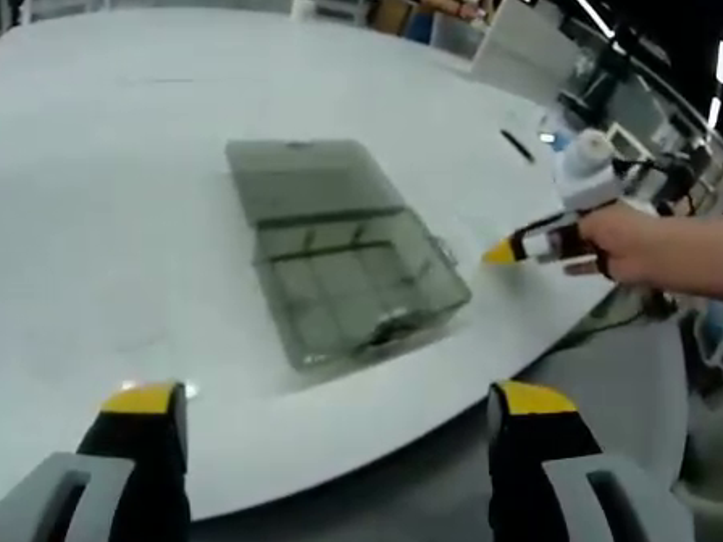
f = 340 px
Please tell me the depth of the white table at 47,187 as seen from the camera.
9.4 inches
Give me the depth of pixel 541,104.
52.5 inches
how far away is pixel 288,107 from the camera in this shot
18.7 inches
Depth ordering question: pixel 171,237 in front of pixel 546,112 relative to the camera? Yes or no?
yes
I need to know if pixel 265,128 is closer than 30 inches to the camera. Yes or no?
yes
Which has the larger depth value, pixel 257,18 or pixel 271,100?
pixel 257,18
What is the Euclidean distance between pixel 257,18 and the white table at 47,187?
33.8 inches
